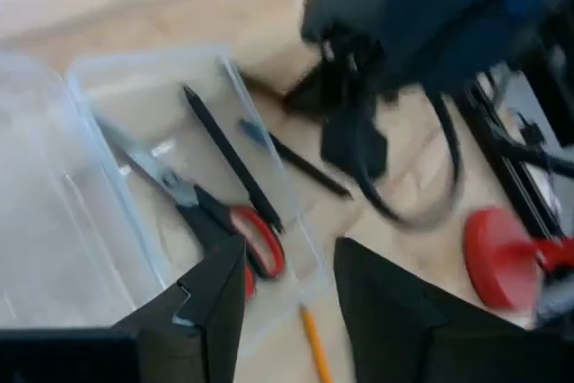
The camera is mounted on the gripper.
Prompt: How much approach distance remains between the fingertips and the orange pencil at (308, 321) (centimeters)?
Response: About 15.9 centimeters.

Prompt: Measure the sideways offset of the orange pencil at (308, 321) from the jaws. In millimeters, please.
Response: About 33 millimeters right, I think.

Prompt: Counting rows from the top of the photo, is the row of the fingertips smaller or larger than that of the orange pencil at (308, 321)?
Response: The row number is smaller for the fingertips.

